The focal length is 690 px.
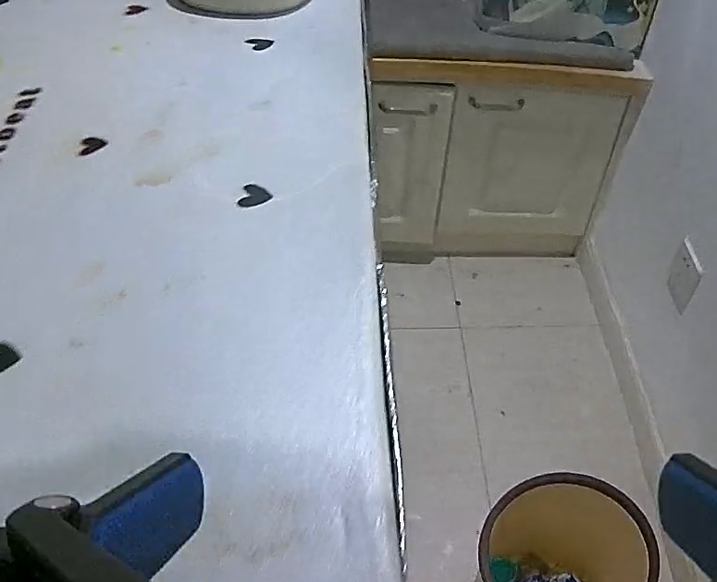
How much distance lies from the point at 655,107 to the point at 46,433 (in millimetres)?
1171

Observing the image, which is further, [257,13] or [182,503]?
[257,13]

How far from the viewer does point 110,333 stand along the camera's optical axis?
0.44 metres

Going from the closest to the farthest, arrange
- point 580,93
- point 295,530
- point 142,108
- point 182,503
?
point 182,503 < point 295,530 < point 142,108 < point 580,93

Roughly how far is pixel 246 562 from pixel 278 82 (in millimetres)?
468

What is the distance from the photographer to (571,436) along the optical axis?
49.55 inches

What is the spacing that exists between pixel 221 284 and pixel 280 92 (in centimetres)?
25.1

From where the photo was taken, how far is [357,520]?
35.8cm

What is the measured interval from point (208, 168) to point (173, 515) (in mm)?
464

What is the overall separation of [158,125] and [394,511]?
0.42m

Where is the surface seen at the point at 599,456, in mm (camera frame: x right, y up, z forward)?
(452, -316, 1226)

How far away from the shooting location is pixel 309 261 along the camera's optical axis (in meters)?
0.49

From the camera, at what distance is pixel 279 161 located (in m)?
0.57

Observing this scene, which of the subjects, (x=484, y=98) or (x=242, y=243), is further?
(x=484, y=98)

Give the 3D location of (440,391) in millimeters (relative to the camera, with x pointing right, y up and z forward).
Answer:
(158, -195, 1325)

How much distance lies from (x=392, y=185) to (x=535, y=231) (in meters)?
0.36

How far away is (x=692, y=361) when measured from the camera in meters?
1.06

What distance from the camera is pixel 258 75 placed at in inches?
26.25

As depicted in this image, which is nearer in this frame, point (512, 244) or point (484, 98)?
point (484, 98)

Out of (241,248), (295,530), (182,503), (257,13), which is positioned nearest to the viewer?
(182,503)

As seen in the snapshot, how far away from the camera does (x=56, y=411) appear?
397 mm

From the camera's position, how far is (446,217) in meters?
1.47

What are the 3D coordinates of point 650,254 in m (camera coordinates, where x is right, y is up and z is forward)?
(0.548, 0.070, 1.220)
